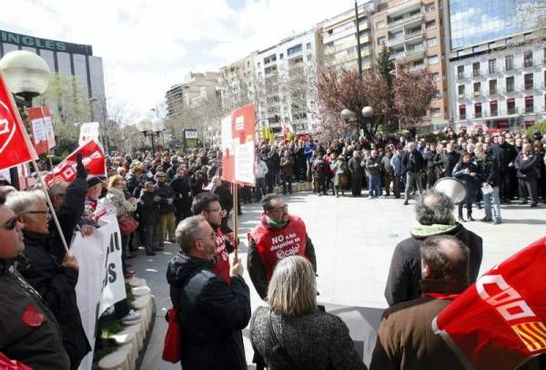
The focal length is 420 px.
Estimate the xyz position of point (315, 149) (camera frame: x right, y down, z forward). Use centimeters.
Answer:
(188, -156, 1864)

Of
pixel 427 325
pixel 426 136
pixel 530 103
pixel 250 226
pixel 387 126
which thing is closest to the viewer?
pixel 427 325

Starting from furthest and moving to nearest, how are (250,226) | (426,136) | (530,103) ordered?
(530,103) > (426,136) > (250,226)

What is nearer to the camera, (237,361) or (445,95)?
(237,361)

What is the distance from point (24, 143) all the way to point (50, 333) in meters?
1.76

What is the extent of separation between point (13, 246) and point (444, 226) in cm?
293

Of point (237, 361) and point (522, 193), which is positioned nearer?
point (237, 361)

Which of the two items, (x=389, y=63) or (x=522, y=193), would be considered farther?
(x=389, y=63)

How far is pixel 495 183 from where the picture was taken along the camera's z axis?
32.9 feet

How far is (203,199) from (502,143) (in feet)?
35.3

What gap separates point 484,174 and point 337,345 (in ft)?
31.7

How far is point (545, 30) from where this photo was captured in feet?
56.3

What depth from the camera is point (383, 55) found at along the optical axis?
4234 centimetres

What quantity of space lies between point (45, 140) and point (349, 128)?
24206 millimetres

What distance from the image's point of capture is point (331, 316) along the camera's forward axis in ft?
7.54

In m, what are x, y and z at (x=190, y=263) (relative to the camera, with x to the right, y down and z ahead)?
(-0.55, 0.53, 2.80)

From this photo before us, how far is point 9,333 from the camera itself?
184cm

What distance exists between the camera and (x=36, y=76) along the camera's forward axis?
19.1 ft

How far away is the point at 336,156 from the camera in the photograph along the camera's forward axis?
54.4 ft

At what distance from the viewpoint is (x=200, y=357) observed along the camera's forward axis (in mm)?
2717

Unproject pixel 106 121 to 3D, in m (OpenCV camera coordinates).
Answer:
(-15.04, -5.73, 38.00)

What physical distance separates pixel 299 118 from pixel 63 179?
58548mm

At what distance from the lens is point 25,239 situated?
2.77 meters
